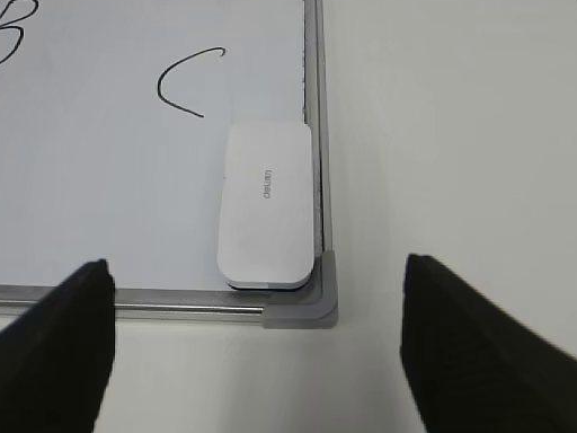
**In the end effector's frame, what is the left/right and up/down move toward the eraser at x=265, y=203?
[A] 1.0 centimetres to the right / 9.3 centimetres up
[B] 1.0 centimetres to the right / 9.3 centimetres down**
[B]

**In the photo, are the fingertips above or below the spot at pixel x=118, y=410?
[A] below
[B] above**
[B]

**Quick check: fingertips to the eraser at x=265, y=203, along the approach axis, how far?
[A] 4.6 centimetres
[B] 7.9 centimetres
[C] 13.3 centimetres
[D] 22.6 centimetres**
[D]

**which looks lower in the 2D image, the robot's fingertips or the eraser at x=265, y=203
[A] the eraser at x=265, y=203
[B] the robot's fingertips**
[B]

